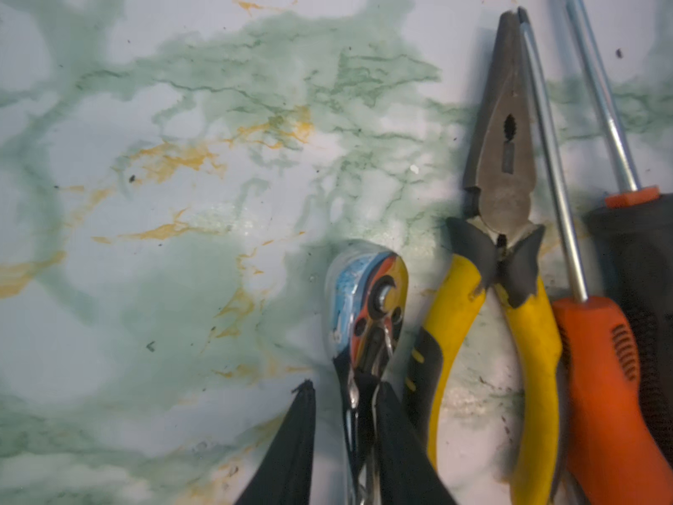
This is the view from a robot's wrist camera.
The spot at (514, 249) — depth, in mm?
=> It's about 94 millimetres away.
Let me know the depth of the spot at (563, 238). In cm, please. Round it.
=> That's 10 centimetres.
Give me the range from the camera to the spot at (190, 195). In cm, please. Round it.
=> The spot at (190, 195) sits about 10 centimetres away.
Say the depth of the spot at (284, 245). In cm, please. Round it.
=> Roughly 10 centimetres from the viewpoint.
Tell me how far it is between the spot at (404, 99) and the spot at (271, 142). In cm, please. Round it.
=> Just about 5 centimetres.
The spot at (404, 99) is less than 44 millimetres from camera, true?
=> no
